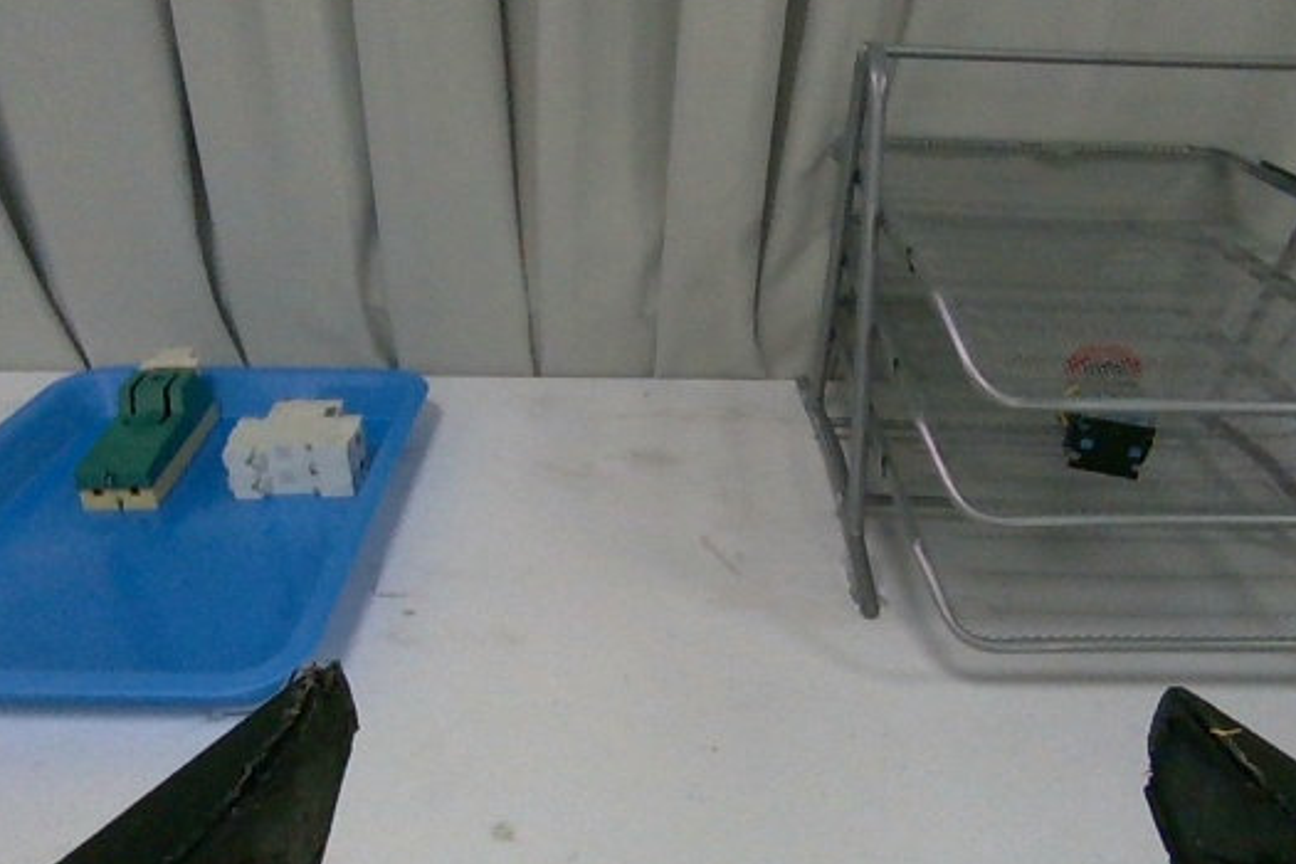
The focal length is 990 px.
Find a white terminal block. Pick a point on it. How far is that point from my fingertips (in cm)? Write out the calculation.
Where the fingertips would meet: pixel (732, 678), depth: about 10.2 cm
White terminal block: pixel (304, 445), depth: about 60.9 cm
Ahead = object depth - fingertip depth = 60.9 - 10.2 = 50.7 cm
Right of the fingertips: about -22.0 cm
Down from the fingertips: about -3.7 cm
Distance = sqrt(ahead^2 + right^2 + down^2) = sqrt(50.7^2 + (-22.0)^2 + (-3.7)^2) = 55.4 cm
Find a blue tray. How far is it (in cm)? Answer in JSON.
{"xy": [1, 593], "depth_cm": 54.2}
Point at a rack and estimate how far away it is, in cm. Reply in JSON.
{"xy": [1186, 450], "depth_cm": 65.8}
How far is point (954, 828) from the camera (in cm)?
40.6
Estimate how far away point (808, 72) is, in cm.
62.4
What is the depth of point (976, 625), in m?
0.51
